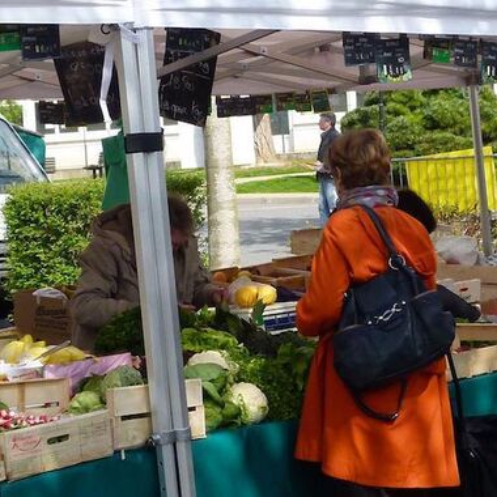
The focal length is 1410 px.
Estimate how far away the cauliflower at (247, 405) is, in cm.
477.3
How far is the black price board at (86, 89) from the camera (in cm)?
526.6
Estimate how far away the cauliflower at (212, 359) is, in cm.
505.7
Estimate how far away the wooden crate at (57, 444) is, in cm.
422.9
